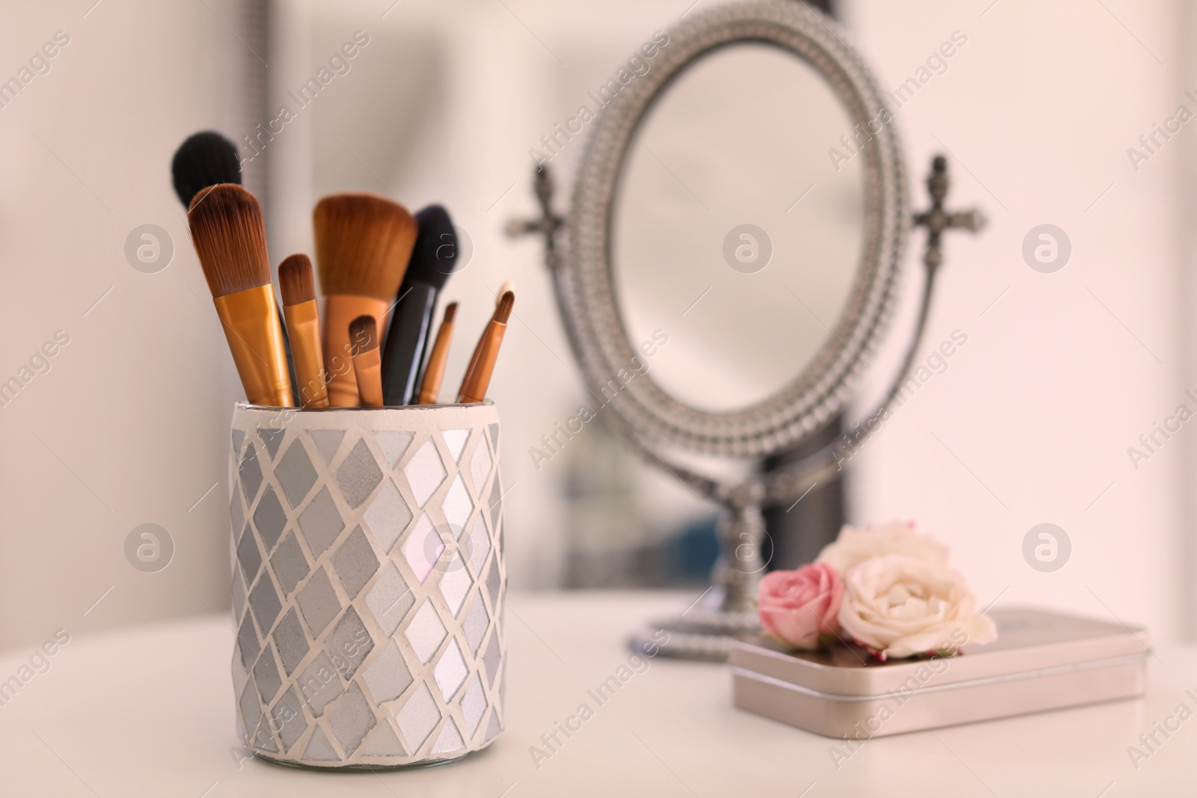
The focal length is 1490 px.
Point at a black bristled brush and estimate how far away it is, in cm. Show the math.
Position in the image: (213, 171)
Opposite edges: (189, 135), (297, 403)
Span in pixels = sqrt((297 - 189)^2 + (403 - 135)^2) = 289 px
Actual span: about 10.3 cm
Depth = focal length * actual span / span in pixels = 1490 * 10.3 / 289 = 53.1 cm
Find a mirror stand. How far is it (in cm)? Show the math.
Position in the image: (765, 486)
Opposite edges: (675, 654), (937, 155)
Span in pixels = sqrt((937 - 675)^2 + (654 - 155)^2) = 564 px
Actual span: about 26.4 cm
Depth = focal length * actual span / span in pixels = 1490 * 26.4 / 564 = 69.7 cm
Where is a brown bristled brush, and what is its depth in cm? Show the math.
Position in the image: (242, 289)
Opposite edges: (215, 185), (273, 406)
Span in pixels = sqrt((273 - 215)^2 + (406 - 185)^2) = 228 px
Actual span: about 7.8 cm
Depth = focal length * actual span / span in pixels = 1490 * 7.8 / 228 = 51.0 cm
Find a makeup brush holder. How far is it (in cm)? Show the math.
Position in the image: (366, 582)
Opposite edges: (363, 410), (370, 766)
Span in pixels = sqrt((370 - 363)^2 + (766 - 410)^2) = 356 px
Actual span: about 11.8 cm
Depth = focal length * actual span / span in pixels = 1490 * 11.8 / 356 = 49.4 cm
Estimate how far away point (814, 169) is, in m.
0.72
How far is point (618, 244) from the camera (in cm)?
71.8
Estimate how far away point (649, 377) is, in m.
0.71
